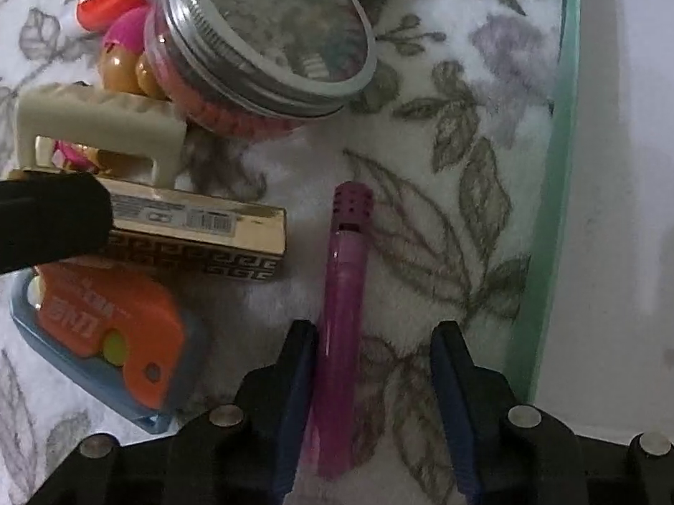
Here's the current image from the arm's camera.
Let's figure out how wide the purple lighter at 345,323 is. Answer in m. Approx. 0.012 meters.
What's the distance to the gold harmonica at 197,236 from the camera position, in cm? Approx. 11.1 centimeters.
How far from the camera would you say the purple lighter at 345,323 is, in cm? Approx. 11.6 centimeters.
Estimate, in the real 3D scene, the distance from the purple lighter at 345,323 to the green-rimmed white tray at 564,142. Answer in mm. Approx. 83 millimeters.
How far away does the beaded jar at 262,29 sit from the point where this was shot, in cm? Approx. 11.0 centimeters.
